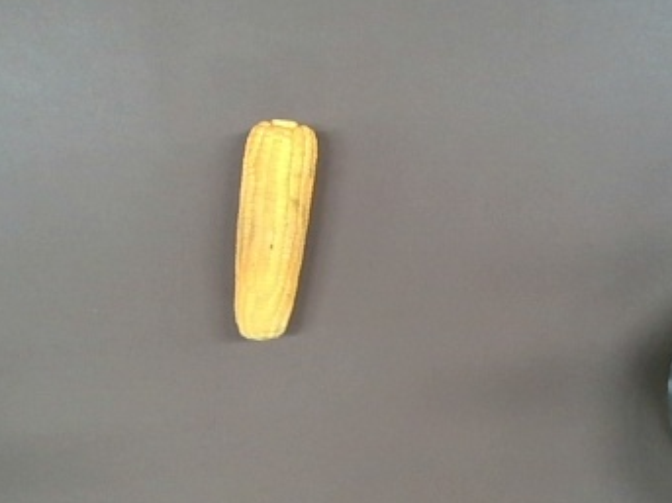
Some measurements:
What distance separates the surface at column 637, row 161 from the camera?
(1) 56.7 centimeters
(2) 110.7 centimeters
Answer: 1
Estimate depth: the surface at column 200, row 26.
(1) 25.5 centimeters
(2) 54.8 centimeters
Answer: 2
Range to the surface at column 77, row 216?
(1) 27.1 centimeters
(2) 56.6 centimeters
(3) 13.0 centimeters
(4) 6.2 centimeters
Answer: 2
How far away does the surface at column 418, row 79 sit from the point where this was shot?
(1) 28.5 centimeters
(2) 108.1 centimeters
(3) 55.6 centimeters
Answer: 3
